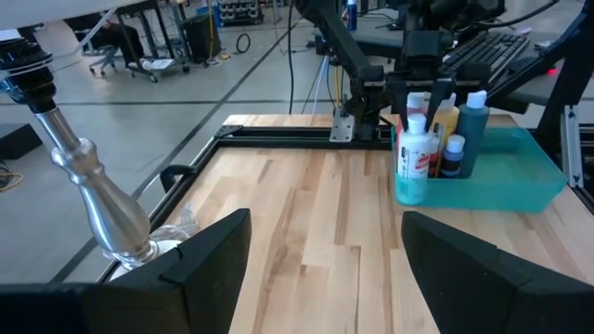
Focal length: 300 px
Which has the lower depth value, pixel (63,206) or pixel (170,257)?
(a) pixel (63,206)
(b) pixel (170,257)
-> b
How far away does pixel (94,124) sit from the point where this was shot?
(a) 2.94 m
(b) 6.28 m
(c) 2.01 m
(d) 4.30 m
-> a
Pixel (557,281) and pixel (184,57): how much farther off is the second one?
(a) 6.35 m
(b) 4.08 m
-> b
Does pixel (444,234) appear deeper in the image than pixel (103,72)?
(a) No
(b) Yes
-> a
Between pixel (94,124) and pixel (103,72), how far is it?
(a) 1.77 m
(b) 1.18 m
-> a
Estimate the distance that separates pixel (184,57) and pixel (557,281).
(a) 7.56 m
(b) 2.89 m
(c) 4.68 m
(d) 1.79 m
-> c
